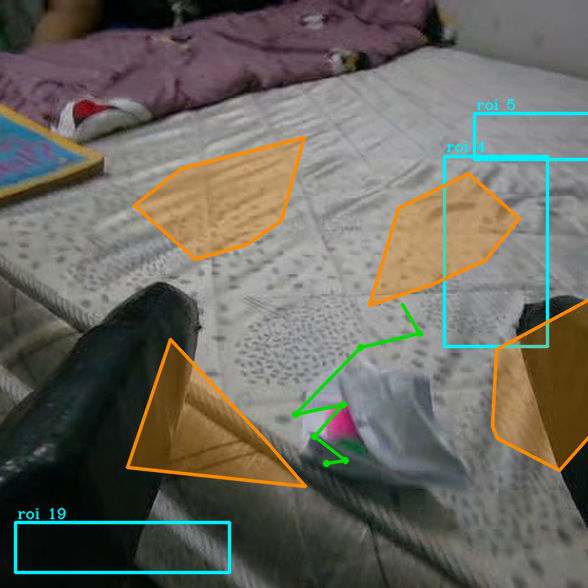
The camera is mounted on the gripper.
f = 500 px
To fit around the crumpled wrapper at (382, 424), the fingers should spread 5.5 cm.
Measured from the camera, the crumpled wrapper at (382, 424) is 24.6 cm away.
